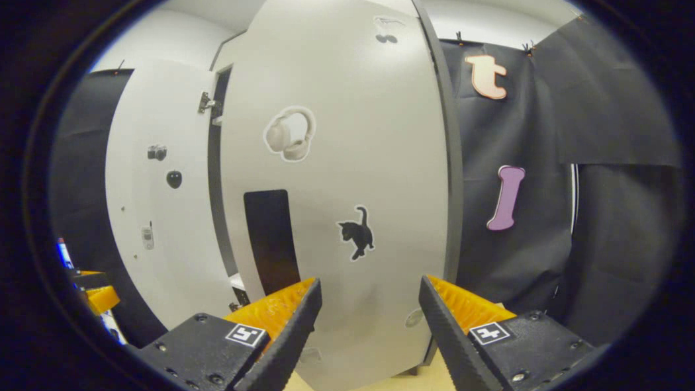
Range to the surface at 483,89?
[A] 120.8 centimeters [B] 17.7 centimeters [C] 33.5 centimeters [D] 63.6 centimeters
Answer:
D
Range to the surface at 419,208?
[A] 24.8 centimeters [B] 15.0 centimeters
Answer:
A
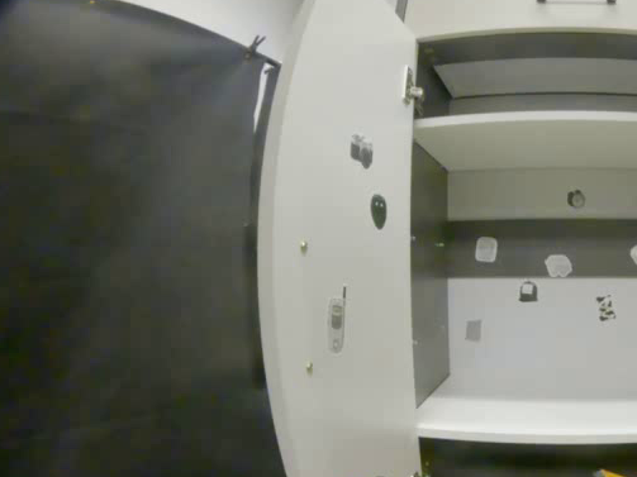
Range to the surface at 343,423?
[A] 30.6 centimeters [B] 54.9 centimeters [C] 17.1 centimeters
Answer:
A
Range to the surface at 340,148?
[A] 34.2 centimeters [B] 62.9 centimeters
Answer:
A
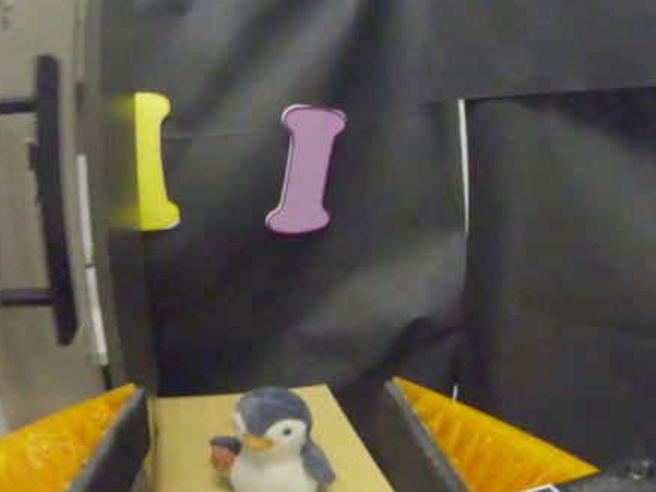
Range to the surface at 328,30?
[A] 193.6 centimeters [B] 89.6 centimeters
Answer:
B
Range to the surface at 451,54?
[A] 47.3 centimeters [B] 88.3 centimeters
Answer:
B
